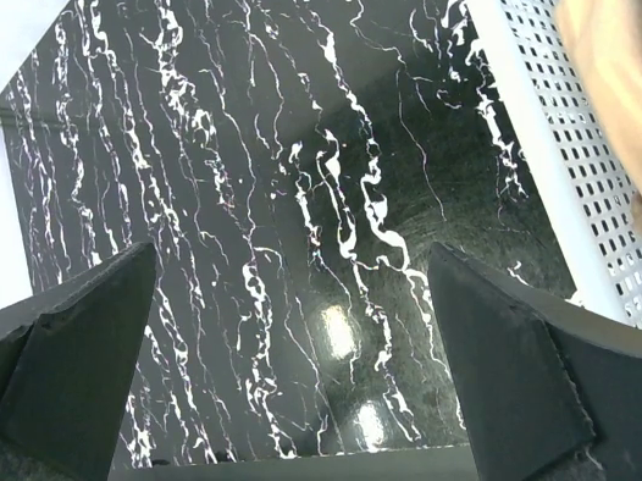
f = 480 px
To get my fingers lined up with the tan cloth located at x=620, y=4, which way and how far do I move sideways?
Something like 17.4 centimetres to the right.
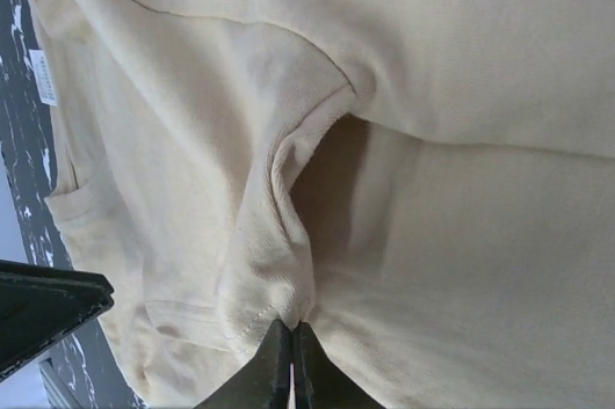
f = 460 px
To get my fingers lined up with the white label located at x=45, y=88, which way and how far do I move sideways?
Something like 15.6 centimetres to the left.
